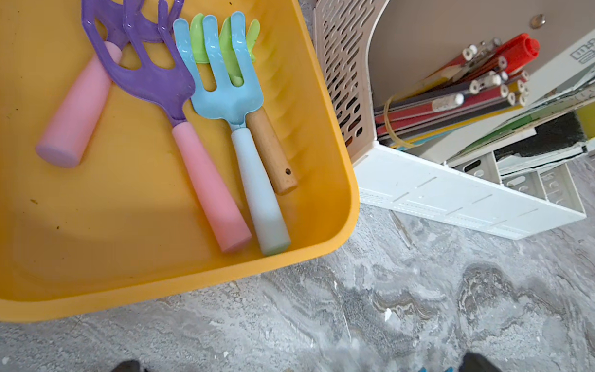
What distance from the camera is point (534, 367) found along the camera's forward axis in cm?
37.4

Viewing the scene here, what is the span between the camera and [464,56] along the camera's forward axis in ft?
0.612

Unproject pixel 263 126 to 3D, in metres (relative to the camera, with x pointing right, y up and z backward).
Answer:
(-0.031, 0.050, -0.296)

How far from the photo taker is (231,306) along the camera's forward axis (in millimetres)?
249

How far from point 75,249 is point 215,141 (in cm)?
13.0

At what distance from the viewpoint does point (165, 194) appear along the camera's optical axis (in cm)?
25.5

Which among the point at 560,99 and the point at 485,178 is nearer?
the point at 560,99

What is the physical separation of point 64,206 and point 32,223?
0.063 feet

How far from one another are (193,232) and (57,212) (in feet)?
0.289

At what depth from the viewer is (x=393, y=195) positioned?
0.330 meters

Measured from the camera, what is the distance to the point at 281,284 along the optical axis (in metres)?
0.273

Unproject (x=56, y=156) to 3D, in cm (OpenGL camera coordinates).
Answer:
(-15.9, 1.9, -21.8)

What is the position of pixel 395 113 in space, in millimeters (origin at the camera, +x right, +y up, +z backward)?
(73, 50, -240)

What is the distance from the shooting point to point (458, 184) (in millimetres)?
305

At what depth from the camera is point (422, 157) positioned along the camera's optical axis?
0.927ft

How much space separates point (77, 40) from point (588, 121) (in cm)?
50.2

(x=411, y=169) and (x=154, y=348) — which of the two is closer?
(x=154, y=348)

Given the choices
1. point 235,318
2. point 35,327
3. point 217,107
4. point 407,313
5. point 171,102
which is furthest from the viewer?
point 407,313

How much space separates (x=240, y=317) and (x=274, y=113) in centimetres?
17.9

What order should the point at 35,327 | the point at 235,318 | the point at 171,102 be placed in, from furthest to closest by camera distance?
the point at 171,102, the point at 235,318, the point at 35,327

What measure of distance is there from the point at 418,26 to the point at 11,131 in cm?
31.7

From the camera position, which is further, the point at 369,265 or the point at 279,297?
the point at 369,265

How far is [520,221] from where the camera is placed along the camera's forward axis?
38.9 cm
